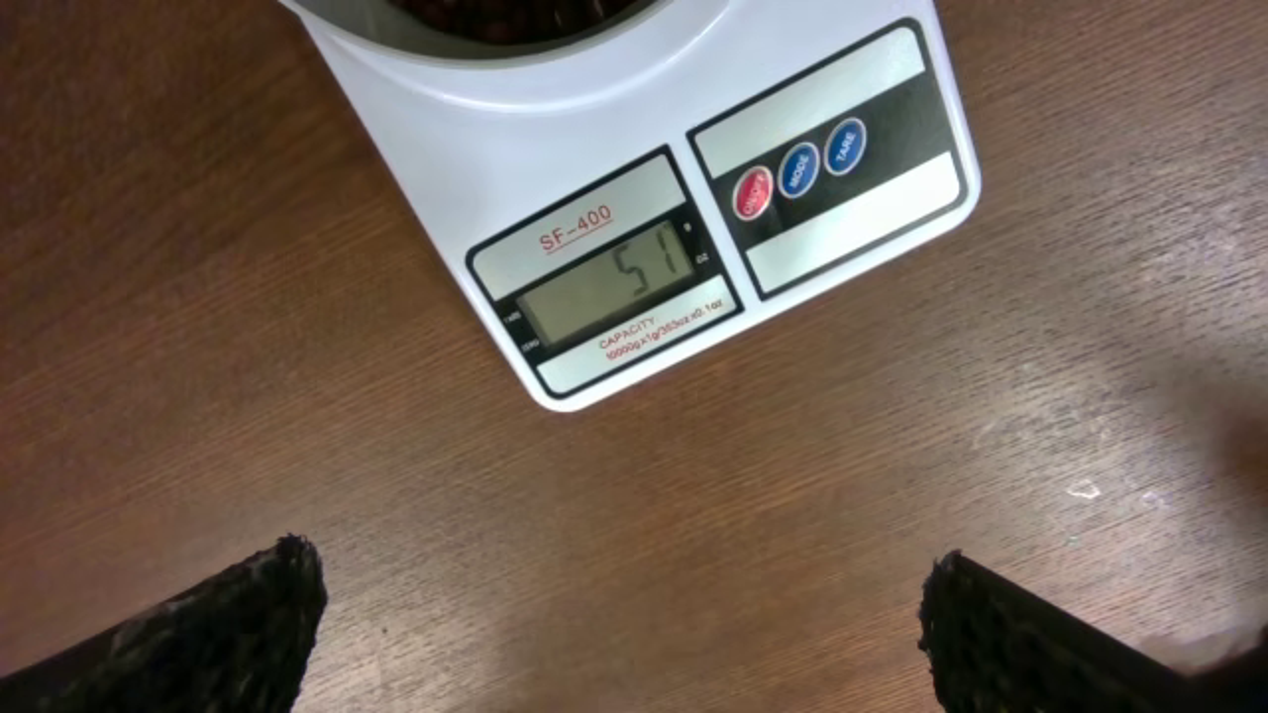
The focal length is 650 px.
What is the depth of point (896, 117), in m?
0.181
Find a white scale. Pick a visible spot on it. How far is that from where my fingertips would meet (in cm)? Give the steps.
Where the fingertips would meet: pixel (629, 586), depth: about 9.5 cm
White scale: pixel (666, 171), depth: about 18.4 cm
Ahead = object depth - fingertip depth = 18.4 - 9.5 = 8.9 cm
Right of the fingertips: about 1.0 cm
Down from the fingertips: about -8.7 cm
Distance = sqrt(ahead^2 + right^2 + down^2) = sqrt(8.9^2 + 1.0^2 + (-8.7)^2) = 12.5 cm
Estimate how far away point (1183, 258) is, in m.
0.209
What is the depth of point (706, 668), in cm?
25.6
